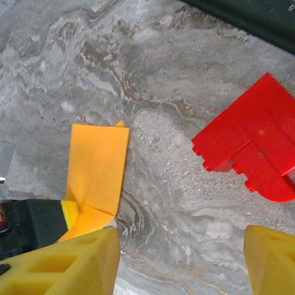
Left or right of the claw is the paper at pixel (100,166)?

Left!

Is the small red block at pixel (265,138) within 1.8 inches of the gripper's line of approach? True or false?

false

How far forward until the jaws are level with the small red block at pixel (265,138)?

82 millimetres.

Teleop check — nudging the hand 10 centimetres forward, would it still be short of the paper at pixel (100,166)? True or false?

true

